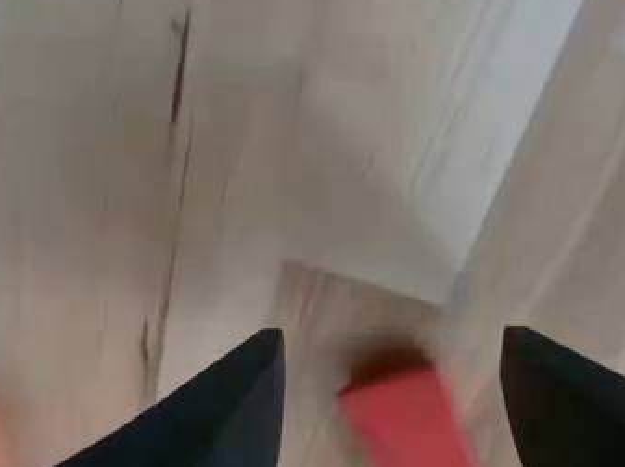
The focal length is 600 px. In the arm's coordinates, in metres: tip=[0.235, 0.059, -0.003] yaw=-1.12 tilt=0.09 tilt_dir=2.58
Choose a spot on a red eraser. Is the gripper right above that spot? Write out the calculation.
Red eraser: pixel (416, 449)
Going straight down, the gripper lands at: (400, 325)
Offset right in the image ≈ 0.005 m
Offset up in the image ≈ -0.027 m
Image right, in the arm's axes = (cos(yaw), sin(yaw)) = (cos(-1.12), sin(-1.12)) = (0.436, -0.900)
Image up, in the arm's axes = (-sin(yaw), cos(yaw)) = (0.900, 0.436)
Move = offset right × image right + offset up × image up = 0.005 × (0.436, -0.900) + (-0.027) × (0.900, 0.436) = (-0.022, -0.016) m
New position = tip + move = (0.235, 0.059) + (-0.022, -0.016) = (0.213, 0.043) m
Distance to move = √((-0.022)² + (-0.016)²) = 0.027 m
Lined up (within 0.02 m)? 0.027 ≥ 0.02, so no
